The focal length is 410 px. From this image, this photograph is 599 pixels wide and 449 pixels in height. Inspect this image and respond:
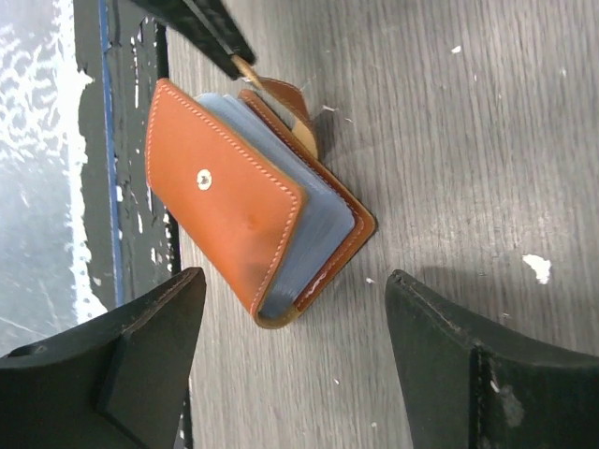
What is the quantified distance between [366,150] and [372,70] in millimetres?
33

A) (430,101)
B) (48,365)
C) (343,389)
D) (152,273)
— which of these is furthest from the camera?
(152,273)

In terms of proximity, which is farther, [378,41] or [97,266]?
[97,266]

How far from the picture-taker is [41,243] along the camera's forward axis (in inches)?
14.44

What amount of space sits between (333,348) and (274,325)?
2.9cm

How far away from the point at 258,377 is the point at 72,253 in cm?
21.1

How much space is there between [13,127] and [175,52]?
0.869 ft

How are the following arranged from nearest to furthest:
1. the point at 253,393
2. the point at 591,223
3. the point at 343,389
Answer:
the point at 591,223 → the point at 343,389 → the point at 253,393

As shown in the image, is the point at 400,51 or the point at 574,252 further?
the point at 400,51

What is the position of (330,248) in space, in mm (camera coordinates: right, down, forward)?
(13, 10, 167)

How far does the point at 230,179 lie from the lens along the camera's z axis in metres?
0.160

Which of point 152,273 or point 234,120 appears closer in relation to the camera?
point 234,120

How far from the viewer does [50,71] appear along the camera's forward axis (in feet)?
1.158

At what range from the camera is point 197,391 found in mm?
239

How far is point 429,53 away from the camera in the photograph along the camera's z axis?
0.155 metres

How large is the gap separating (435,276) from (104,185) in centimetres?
24.7

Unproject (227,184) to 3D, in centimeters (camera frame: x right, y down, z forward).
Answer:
(-2.8, -1.6, 16.2)

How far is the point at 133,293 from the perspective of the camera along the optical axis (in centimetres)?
28.1

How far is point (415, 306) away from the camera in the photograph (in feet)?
0.364

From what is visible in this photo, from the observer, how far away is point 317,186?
0.155 meters

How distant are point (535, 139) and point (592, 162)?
0.70 inches

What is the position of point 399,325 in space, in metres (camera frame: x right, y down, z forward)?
(0.032, 0.032, 0.129)

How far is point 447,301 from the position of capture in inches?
4.19
